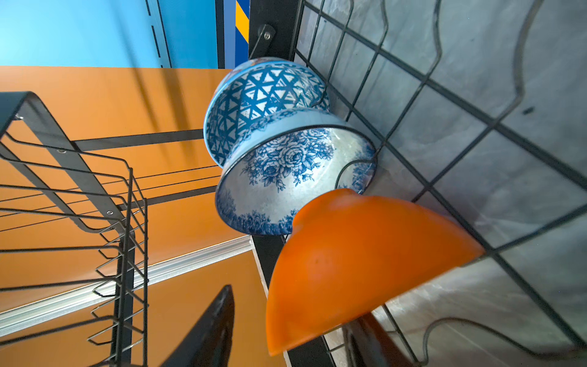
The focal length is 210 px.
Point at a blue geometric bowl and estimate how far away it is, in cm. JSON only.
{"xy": [267, 86], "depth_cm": 20.5}
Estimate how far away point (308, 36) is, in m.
0.189
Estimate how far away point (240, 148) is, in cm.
11.8
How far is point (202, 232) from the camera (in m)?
0.647
